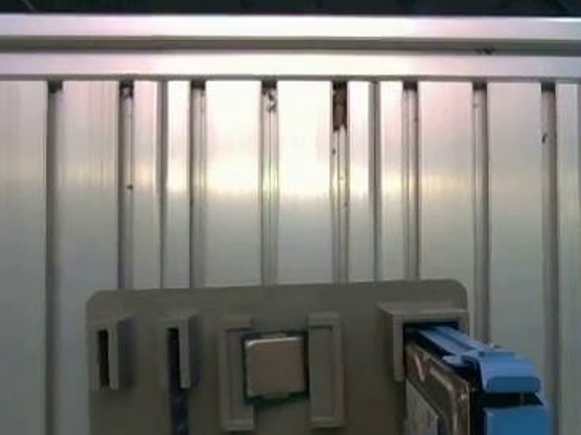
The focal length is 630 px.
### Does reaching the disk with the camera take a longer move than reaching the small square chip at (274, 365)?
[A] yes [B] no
[B] no

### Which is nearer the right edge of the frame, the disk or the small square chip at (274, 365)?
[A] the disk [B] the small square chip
[A] the disk

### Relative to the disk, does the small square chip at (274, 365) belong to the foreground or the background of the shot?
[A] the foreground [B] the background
[B] the background

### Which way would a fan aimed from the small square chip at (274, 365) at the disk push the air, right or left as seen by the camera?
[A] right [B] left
[A] right

